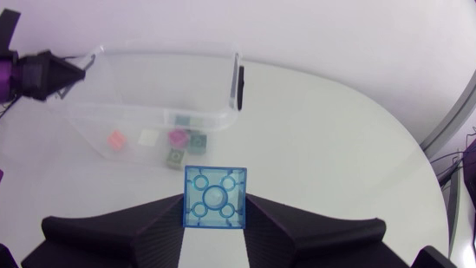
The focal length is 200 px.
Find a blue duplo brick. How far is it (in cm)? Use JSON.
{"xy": [215, 199], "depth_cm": 9.6}
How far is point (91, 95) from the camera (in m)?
0.312
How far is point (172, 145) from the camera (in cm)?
28.8
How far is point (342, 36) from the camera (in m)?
0.440
